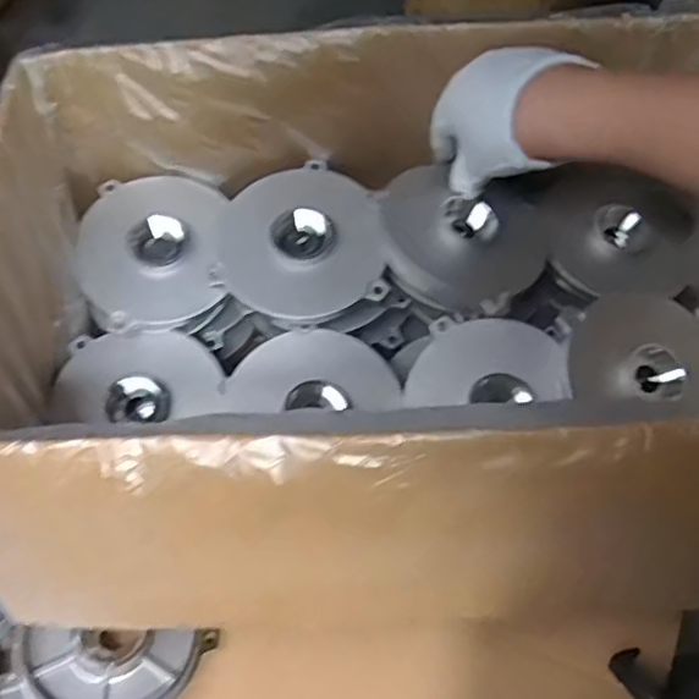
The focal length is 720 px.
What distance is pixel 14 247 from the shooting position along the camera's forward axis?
0.412 meters

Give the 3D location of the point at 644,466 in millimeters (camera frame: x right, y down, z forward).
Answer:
(125, 49, 304)

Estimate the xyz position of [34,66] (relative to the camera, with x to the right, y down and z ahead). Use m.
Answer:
(-0.189, -0.170, 0.433)

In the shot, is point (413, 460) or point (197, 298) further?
point (197, 298)

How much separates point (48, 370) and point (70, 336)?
0.041 metres

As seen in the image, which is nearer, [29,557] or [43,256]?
[29,557]

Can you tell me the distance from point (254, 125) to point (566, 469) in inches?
11.76

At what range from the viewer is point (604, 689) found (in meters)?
0.446

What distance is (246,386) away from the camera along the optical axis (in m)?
0.464

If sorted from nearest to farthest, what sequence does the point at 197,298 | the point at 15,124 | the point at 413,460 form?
the point at 413,460
the point at 15,124
the point at 197,298

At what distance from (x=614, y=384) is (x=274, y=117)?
0.895 feet

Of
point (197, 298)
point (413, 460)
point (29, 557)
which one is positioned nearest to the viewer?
point (413, 460)

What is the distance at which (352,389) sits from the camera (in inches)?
18.08

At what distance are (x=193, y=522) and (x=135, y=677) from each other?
180 mm

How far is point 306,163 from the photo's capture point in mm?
506

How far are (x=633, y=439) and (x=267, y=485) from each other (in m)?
0.157

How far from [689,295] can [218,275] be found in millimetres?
318

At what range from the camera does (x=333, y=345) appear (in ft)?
1.536

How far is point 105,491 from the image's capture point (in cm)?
32.1

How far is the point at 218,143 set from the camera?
0.479 meters

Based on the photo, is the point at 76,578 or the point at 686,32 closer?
the point at 76,578

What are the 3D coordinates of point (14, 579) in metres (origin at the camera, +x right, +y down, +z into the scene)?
(-0.172, 0.118, 0.370)

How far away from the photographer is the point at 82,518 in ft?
1.101
